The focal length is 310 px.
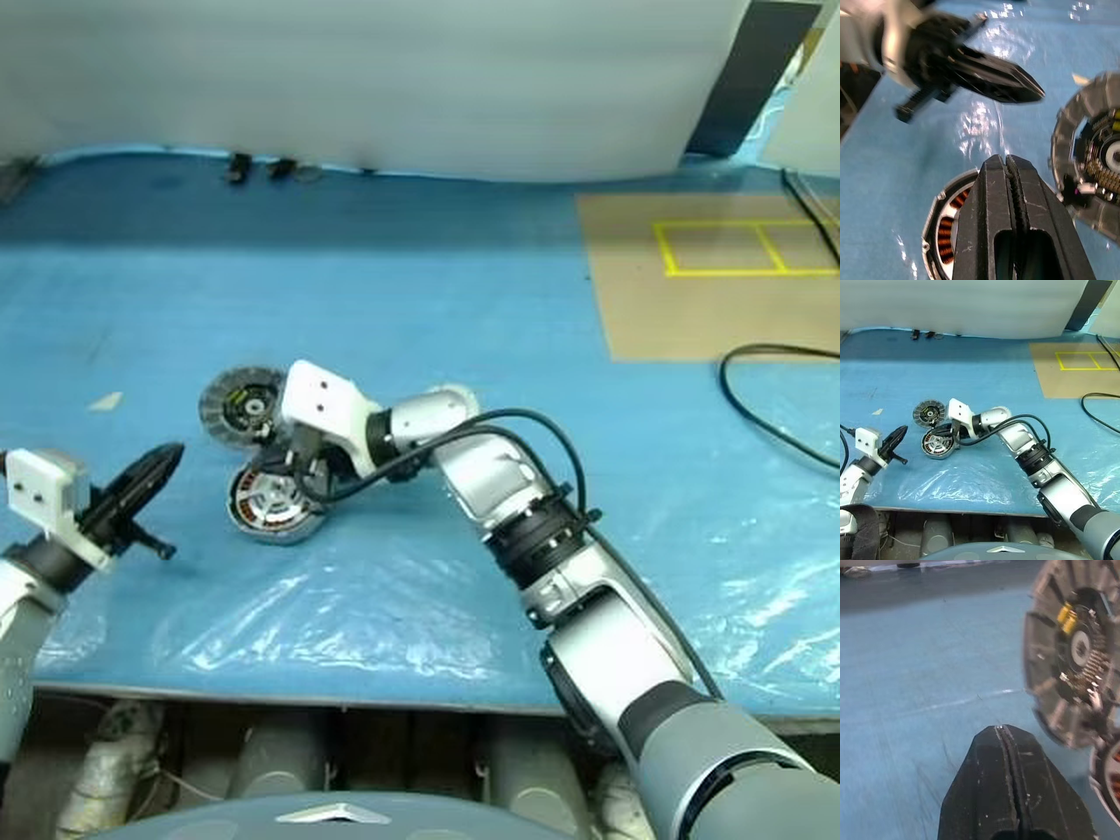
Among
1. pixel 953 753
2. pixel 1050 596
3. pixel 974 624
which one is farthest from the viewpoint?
pixel 974 624

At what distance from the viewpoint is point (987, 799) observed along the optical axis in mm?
61

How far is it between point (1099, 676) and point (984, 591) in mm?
377

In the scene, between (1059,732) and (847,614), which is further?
(847,614)

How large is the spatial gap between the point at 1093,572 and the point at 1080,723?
0.235ft

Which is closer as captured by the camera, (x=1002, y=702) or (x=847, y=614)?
(x=1002, y=702)

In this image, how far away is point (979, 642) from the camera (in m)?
0.339

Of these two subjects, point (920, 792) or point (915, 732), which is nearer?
point (920, 792)

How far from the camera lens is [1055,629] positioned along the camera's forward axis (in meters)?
0.131

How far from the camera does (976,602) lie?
0.451m

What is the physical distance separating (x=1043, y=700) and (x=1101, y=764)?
5.1cm

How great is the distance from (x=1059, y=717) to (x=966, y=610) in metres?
0.320

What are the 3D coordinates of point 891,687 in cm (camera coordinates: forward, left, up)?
(26.3, 7.7, 1.0)

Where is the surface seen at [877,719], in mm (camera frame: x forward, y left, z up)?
(227, 77, -15)

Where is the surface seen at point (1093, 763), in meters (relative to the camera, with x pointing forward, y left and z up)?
(0.149, -0.055, -0.031)

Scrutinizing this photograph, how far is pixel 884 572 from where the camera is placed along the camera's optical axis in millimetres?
610

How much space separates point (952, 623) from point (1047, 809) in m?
0.345

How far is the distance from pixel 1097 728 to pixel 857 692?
0.641 ft

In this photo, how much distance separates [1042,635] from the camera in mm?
123

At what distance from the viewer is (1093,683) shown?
15.4cm

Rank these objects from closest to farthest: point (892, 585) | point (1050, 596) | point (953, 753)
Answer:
point (1050, 596) → point (953, 753) → point (892, 585)

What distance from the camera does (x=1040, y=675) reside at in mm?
123

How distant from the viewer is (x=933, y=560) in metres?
0.646
